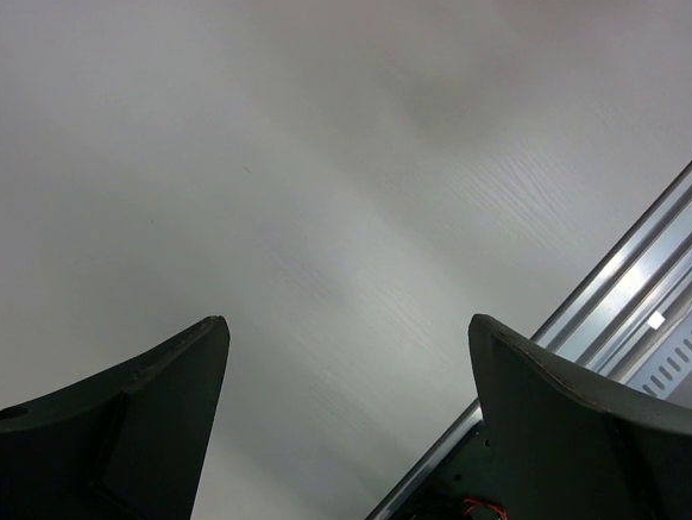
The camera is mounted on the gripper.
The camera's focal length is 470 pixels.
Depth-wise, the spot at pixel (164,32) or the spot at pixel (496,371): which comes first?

The spot at pixel (496,371).

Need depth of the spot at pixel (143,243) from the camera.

365 millimeters.

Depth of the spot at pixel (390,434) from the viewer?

394 millimeters.

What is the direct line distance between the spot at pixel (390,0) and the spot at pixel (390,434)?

357 millimeters.

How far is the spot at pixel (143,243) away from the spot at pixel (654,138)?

438 millimeters.

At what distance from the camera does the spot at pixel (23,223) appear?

356 millimeters.

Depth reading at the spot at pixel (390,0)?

371 millimeters.

